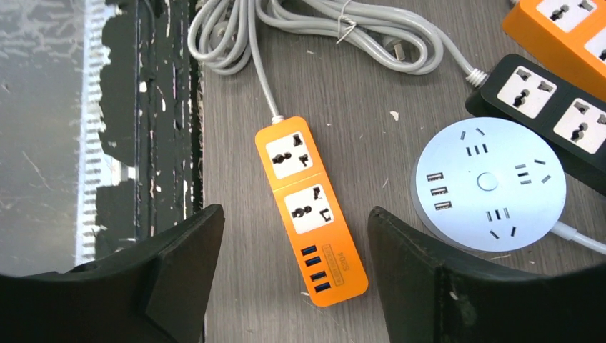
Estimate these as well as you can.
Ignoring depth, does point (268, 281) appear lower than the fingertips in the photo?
Yes.
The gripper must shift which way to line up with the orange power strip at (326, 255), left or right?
Hmm, right.
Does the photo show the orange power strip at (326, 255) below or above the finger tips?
In the photo, the orange power strip at (326, 255) is below the finger tips.
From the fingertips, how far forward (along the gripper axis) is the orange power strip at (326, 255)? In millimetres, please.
I'd say 29 mm.
